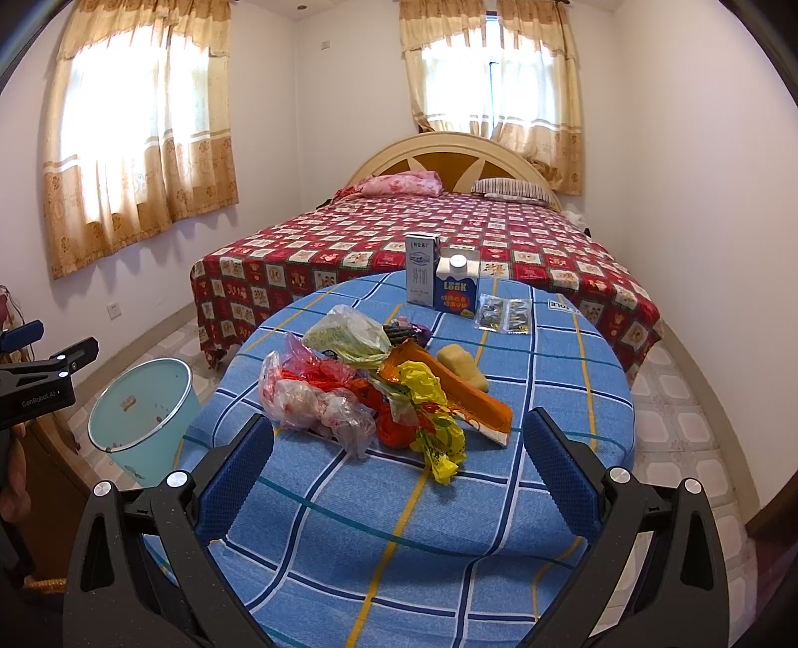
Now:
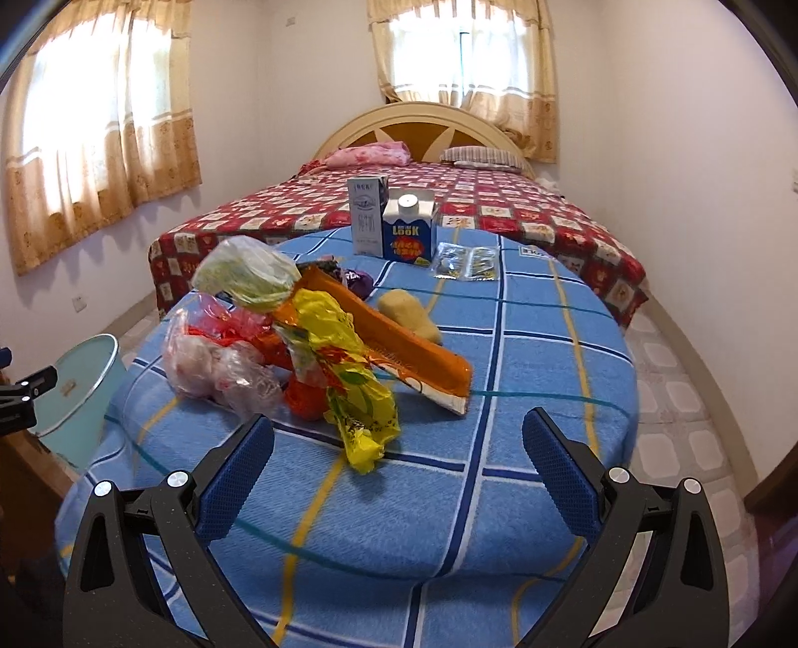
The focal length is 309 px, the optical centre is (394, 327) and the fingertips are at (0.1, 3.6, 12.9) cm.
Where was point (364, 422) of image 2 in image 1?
[444, 451]
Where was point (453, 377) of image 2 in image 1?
[500, 419]
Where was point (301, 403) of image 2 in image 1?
[392, 436]
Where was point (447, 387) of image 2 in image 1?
[495, 426]
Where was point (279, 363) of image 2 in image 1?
[366, 403]
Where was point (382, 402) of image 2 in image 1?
[458, 437]
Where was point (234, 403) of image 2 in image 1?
[340, 436]
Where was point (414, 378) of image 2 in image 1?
[474, 420]
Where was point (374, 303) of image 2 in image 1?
[434, 355]
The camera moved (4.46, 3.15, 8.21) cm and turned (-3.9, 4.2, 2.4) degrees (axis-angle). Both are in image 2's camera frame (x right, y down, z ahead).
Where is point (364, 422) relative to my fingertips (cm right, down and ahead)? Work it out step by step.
Match in image 1: (444, 451)
Lens distortion: too large to triangulate
Estimated depth ≈ 16.9 cm
Right of the camera ≈ -1.7 cm
Down from the camera ≈ 5.4 cm
Offset = (right, down, depth) - fingertips = (-1.7, 5.4, 16.9) - (0.1, 3.6, 12.9) = (-1.8, 1.8, 4.0) cm
If I closed now, would that point be between the fingertips? no
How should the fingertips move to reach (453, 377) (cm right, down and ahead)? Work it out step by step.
Match in image 1: (500, 419)
Lens distortion: too large to triangulate
Estimated depth ≈ 20.8 cm
Right of the camera ≈ 4.1 cm
Down from the camera ≈ 3.5 cm
Offset = (right, down, depth) - fingertips = (4.1, 3.5, 20.8) - (0.1, 3.6, 12.9) = (4.0, -0.1, 7.9) cm
If I closed now, would that point be between the fingertips? no
